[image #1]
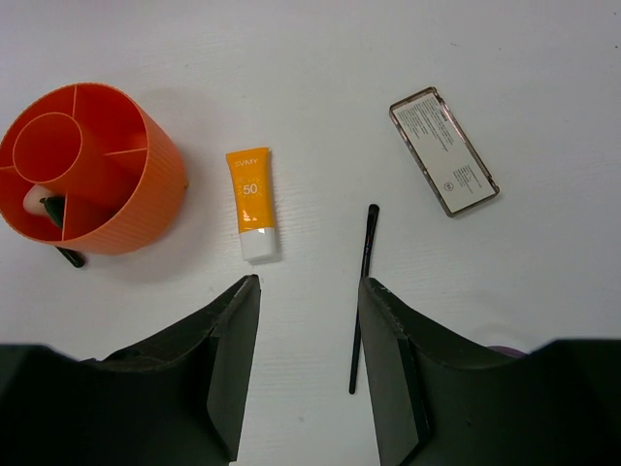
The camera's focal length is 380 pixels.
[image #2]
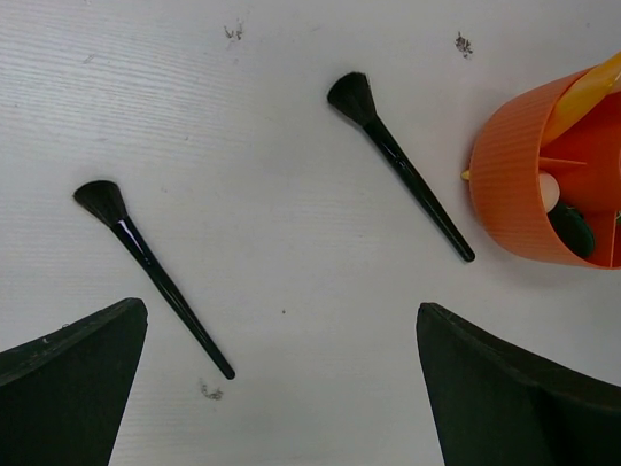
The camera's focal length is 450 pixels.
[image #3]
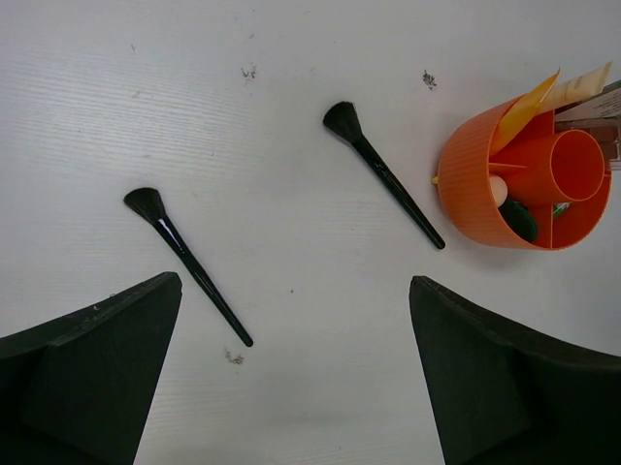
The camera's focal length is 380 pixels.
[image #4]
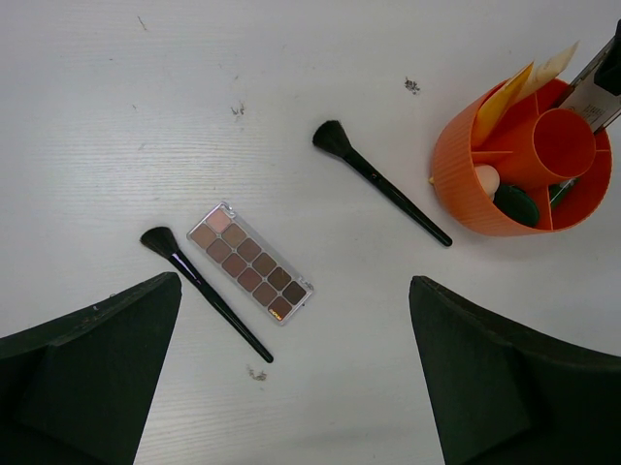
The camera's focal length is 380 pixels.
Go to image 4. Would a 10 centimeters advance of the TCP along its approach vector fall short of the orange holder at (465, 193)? yes
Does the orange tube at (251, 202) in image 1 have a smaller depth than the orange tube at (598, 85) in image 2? no
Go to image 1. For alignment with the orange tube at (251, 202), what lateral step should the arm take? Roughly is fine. left 6 centimeters
